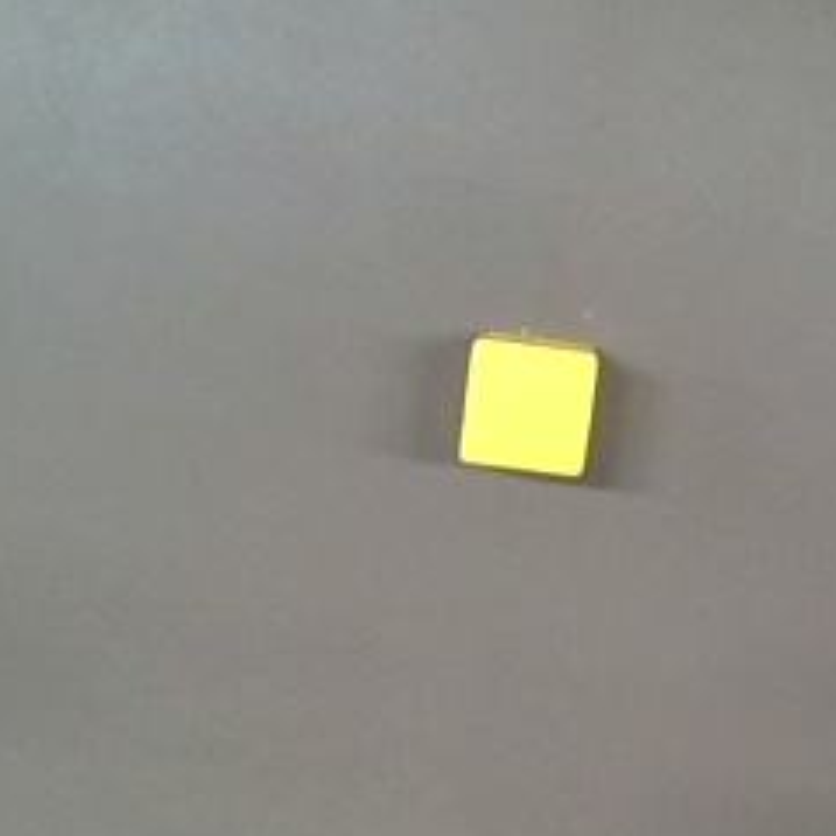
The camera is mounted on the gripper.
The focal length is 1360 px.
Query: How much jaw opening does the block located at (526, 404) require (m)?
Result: 0.052
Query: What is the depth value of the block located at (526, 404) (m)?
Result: 0.533
